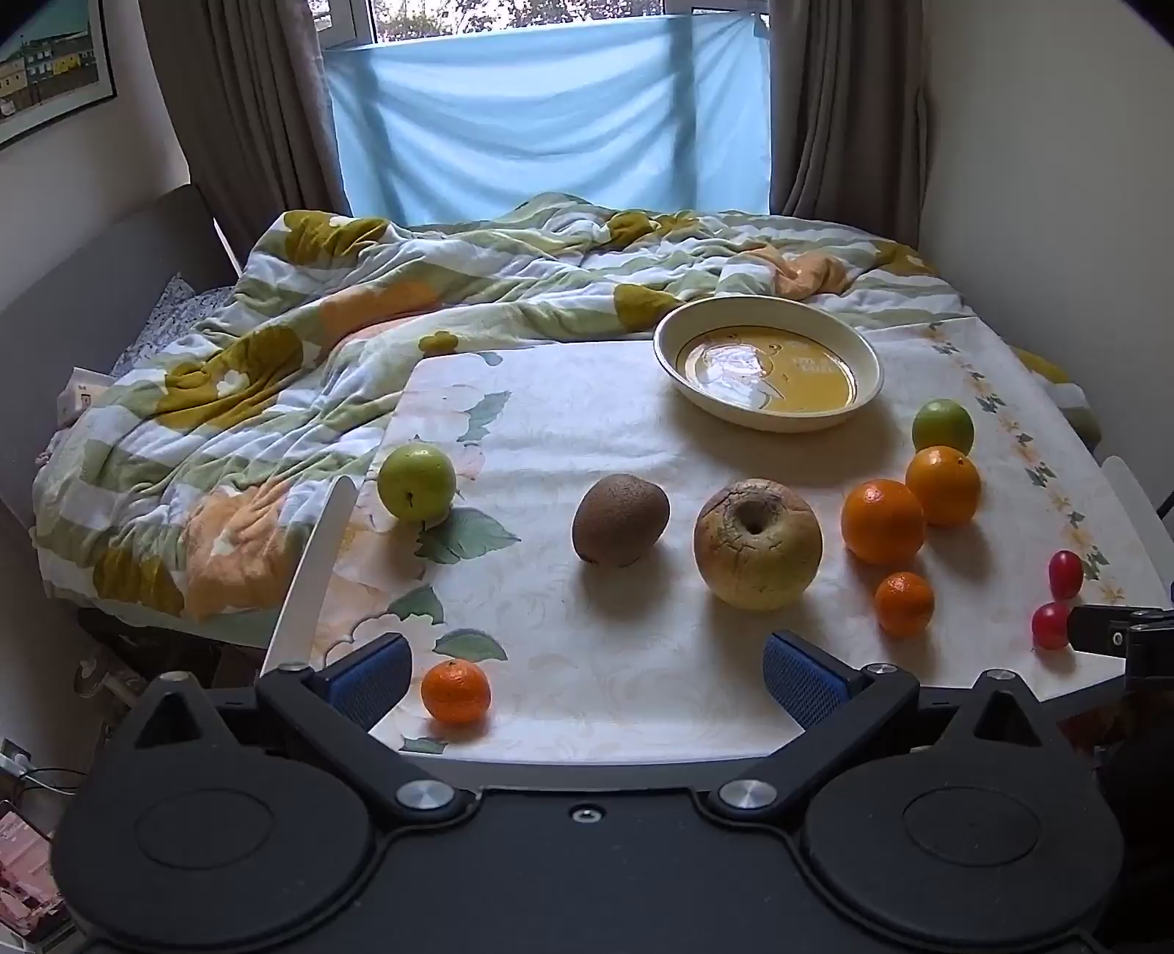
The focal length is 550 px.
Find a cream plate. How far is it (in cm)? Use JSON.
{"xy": [760, 362], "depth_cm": 45.8}
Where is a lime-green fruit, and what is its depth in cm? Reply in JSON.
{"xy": [943, 422], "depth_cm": 34.5}
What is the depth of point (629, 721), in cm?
26.4
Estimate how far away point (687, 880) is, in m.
0.047
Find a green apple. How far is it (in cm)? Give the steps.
Pixel: (417, 478)
Endpoints: (376, 482), (456, 482)
Size in pixels = 456 - 376 = 80 px
Real size ~ 5.3 cm
Depth = focal length * real size / size in pixels = 550 * 5.3 / 80 = 36.4 cm
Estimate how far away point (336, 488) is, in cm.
34.6
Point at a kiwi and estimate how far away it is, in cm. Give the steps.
Pixel: (621, 514)
Endpoints: (603, 564), (637, 477)
Size in pixels = sqrt((637 - 603)**2 + (564 - 477)**2) = 93 px
Real size ~ 5.6 cm
Depth = focal length * real size / size in pixels = 550 * 5.6 / 93 = 33.1 cm
